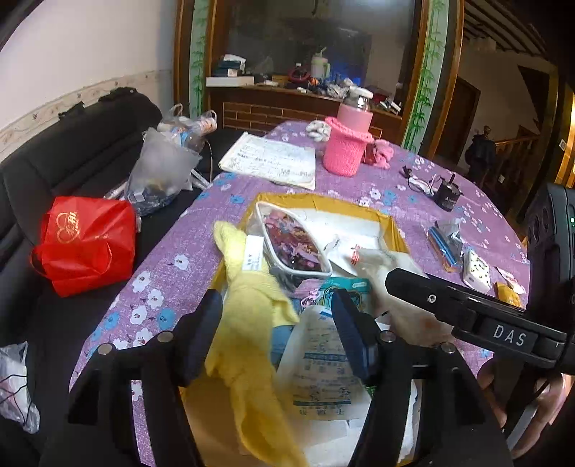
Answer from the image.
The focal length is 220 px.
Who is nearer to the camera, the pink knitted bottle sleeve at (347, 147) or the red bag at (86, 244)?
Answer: the pink knitted bottle sleeve
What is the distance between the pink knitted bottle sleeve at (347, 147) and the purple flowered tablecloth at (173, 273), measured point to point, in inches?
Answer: 14.1 in
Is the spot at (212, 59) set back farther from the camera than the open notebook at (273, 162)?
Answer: yes
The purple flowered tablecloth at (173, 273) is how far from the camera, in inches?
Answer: 8.0 in
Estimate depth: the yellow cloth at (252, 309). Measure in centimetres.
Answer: 12.9 cm
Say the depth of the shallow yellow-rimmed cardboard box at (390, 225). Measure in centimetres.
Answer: 26.1 cm
